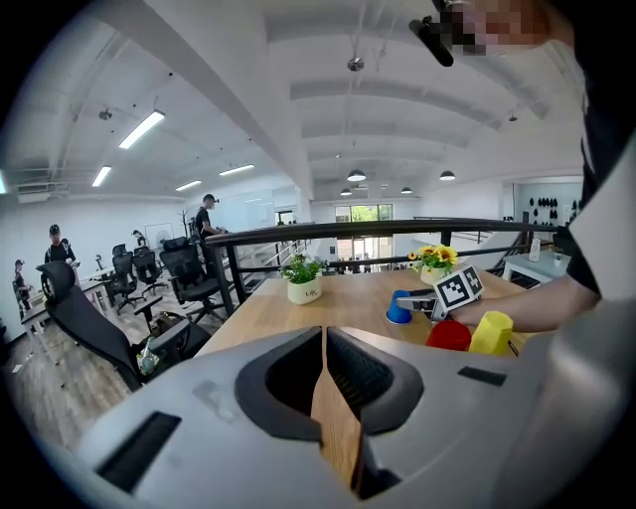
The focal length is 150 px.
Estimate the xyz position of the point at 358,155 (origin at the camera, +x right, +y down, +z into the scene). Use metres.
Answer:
(1.196, -3.260, 4.334)

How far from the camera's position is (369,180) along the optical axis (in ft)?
17.825

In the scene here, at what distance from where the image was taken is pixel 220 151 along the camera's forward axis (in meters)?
3.062

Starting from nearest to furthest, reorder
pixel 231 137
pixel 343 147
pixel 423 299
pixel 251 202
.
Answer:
pixel 423 299 → pixel 231 137 → pixel 343 147 → pixel 251 202

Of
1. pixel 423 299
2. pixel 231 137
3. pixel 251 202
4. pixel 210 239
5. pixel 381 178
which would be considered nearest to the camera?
pixel 423 299

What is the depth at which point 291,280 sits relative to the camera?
52.2cm

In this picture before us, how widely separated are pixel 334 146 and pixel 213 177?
13.152 feet

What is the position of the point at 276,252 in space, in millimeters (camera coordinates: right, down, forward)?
(-660, -42, 2156)

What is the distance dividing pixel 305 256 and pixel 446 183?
645.4cm

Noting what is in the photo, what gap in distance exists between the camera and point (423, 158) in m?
4.172

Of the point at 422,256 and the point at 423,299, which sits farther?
the point at 422,256

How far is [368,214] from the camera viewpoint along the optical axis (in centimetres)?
612.6

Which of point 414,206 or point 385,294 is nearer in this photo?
point 385,294

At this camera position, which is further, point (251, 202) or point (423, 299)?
point (251, 202)

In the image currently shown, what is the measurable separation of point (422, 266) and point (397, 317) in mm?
315

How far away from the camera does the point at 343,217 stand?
6.292 metres

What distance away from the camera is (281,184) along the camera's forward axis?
183.32 inches

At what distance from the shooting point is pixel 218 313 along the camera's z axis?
5.378 ft

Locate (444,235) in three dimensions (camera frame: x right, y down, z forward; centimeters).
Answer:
(80.7, -13.0, 82.2)

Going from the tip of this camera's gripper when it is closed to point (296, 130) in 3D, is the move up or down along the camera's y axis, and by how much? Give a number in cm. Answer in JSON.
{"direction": "up", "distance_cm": 289.0}

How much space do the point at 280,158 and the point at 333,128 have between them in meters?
2.159

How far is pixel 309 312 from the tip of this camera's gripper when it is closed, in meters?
0.385

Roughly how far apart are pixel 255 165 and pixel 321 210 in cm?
328.7

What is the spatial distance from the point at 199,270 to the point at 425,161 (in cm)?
702.6

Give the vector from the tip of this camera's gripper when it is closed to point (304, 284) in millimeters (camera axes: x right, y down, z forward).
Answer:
(-67, 51, 403)

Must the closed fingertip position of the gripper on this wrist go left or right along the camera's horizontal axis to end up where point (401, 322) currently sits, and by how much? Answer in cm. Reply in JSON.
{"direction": "right", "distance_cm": 21.3}

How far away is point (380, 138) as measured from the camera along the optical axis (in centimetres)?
352.3
